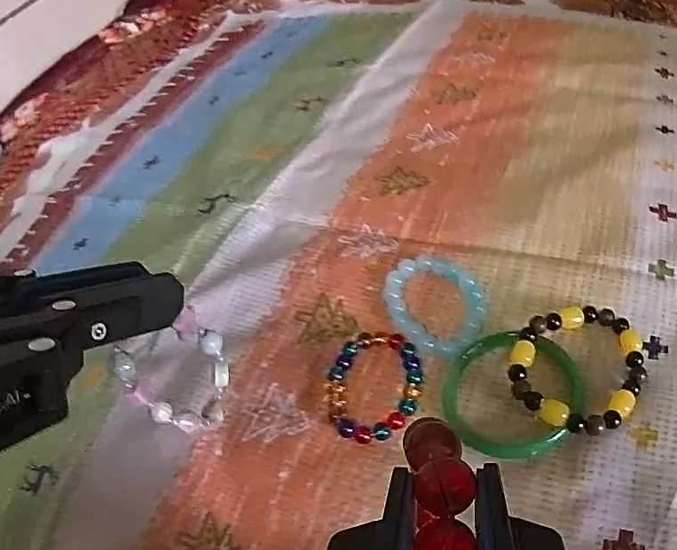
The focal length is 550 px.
Depth comparison between the spot at x=547, y=472 and the spot at x=239, y=478: which is farther? -> spot at x=239, y=478
Calculate the distance from the spot at x=523, y=456 to the spot at x=276, y=396. (in metres) -> 0.138
Which of these two is further from the camera: the spot at x=523, y=456, the spot at x=184, y=230? -> spot at x=184, y=230
How far away from the viewer does the spot at x=195, y=383 sit? (in metres) -> 0.317
Give the range difference of the spot at x=276, y=396 relative to the spot at x=486, y=457. (in metres) -> 0.055
